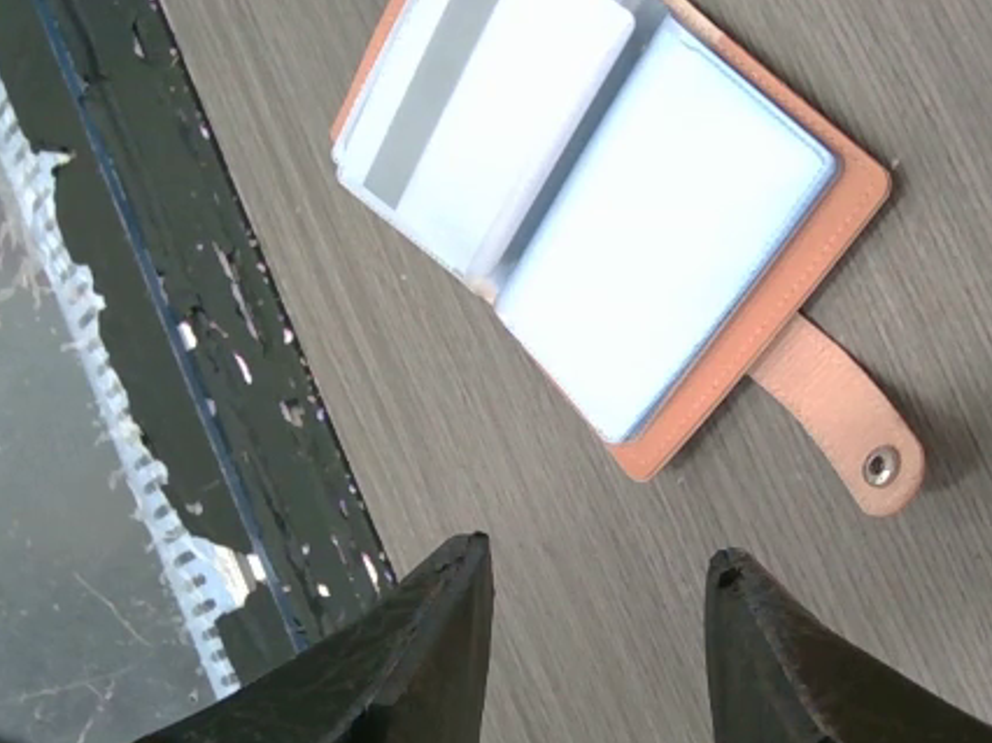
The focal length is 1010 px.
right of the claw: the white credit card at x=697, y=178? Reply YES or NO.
YES
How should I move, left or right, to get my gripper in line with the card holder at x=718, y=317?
right
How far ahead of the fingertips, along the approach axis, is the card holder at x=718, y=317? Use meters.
0.106
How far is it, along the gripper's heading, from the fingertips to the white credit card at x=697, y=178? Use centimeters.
13.1
